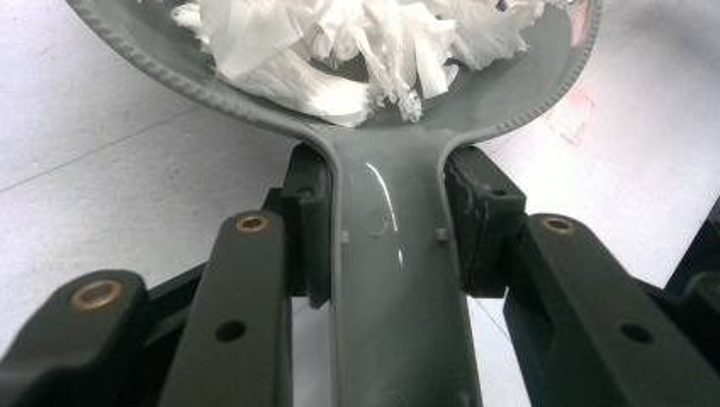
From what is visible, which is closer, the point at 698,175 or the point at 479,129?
the point at 479,129

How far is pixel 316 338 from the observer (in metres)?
0.132

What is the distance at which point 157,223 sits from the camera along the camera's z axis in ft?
0.434

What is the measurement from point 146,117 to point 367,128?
0.096m

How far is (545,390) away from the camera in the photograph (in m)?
0.063

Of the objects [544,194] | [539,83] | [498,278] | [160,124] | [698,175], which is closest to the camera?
[498,278]

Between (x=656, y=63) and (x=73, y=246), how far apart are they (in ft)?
1.186

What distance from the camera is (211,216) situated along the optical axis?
139mm

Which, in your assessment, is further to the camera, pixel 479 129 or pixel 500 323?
pixel 500 323

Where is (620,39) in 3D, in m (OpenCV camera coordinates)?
(0.189, -0.119, 0.265)

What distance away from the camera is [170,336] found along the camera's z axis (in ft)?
0.200

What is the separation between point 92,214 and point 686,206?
0.299m

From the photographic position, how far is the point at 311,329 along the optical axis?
5.23 inches

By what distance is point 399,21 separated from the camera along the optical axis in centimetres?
10.7

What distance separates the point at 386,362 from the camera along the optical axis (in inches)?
2.91

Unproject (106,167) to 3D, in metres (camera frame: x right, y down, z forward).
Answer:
(-0.093, -0.014, 0.134)

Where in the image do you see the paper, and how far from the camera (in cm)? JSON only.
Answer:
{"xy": [374, 46], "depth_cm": 10.8}
